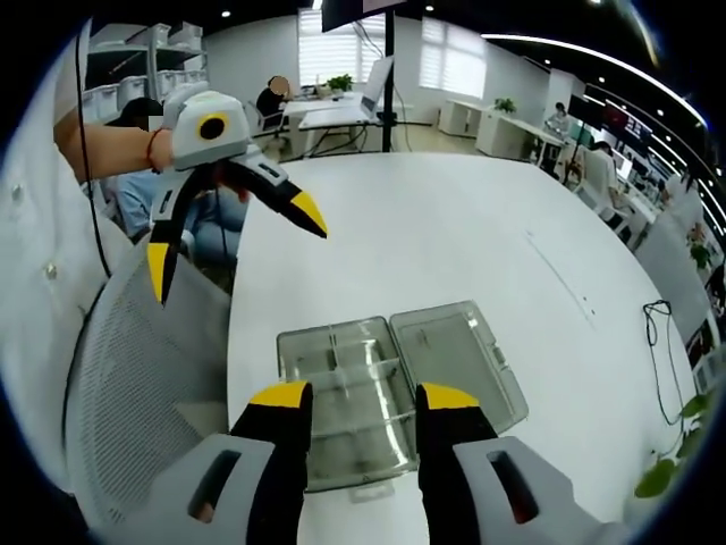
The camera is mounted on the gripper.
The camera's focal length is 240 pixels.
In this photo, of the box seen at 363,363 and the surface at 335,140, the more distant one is the surface at 335,140.
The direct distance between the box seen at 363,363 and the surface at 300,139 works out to 271 cm.
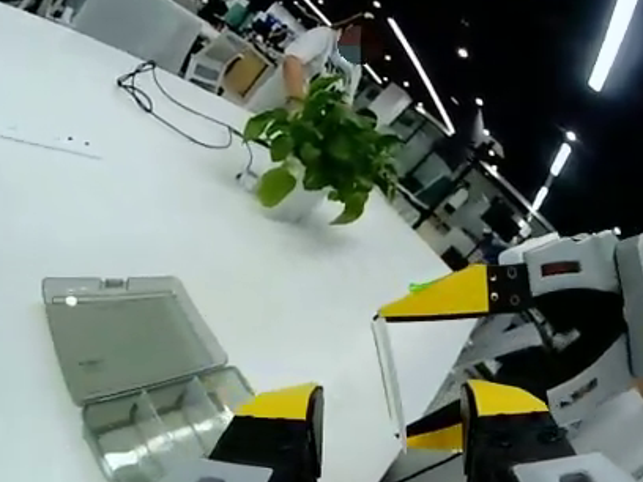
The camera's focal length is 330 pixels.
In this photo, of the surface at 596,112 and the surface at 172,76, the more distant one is the surface at 596,112.
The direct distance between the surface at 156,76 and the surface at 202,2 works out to 302 cm.
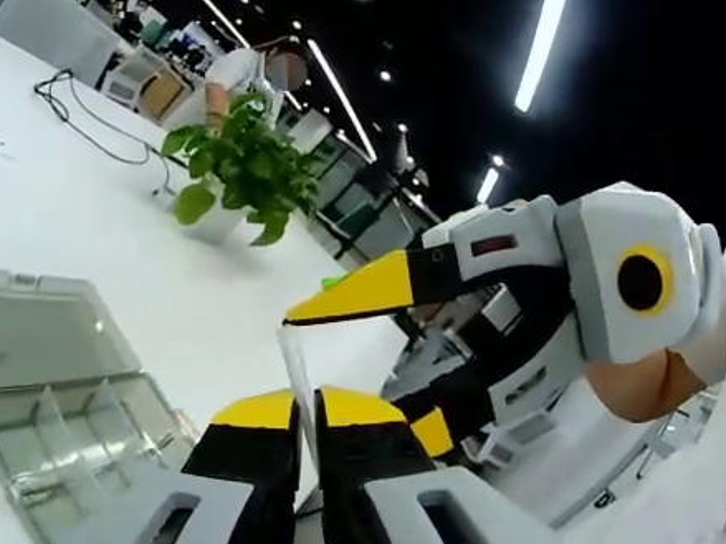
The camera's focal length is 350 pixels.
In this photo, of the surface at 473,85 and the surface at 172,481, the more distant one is the surface at 473,85.
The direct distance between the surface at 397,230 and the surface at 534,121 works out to 293 cm.
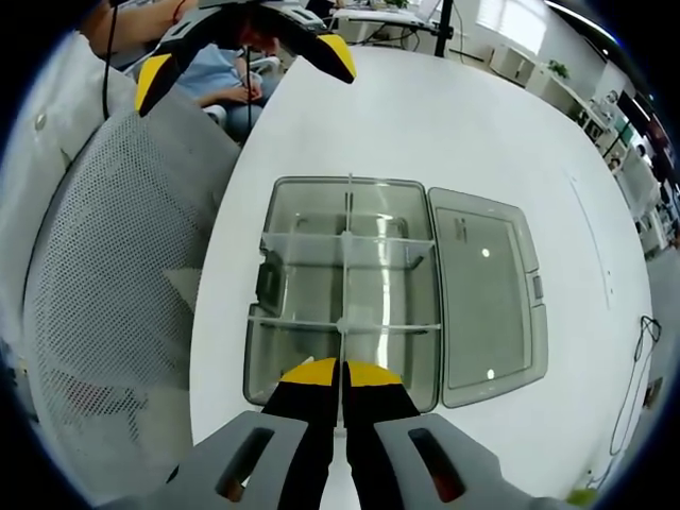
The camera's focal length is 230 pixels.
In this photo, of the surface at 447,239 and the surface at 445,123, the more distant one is the surface at 445,123.
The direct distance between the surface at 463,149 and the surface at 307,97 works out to 25 cm.
